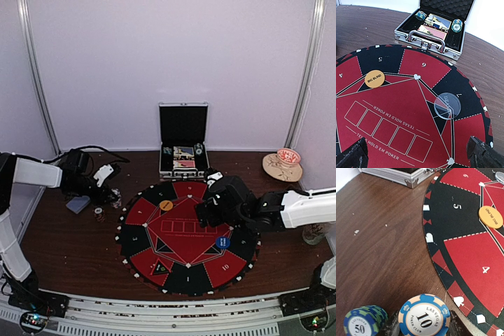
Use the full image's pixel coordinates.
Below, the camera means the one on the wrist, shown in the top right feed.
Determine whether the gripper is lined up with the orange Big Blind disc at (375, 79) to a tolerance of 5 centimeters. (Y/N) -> N.
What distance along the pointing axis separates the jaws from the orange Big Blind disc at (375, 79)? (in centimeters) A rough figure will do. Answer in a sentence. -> To be level with the orange Big Blind disc at (375, 79), the gripper must still advance 18 centimeters.
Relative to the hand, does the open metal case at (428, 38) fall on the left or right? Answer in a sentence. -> Relative to the end effector, the open metal case at (428, 38) falls on the right.
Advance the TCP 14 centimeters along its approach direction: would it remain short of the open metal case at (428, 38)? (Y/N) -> Y.
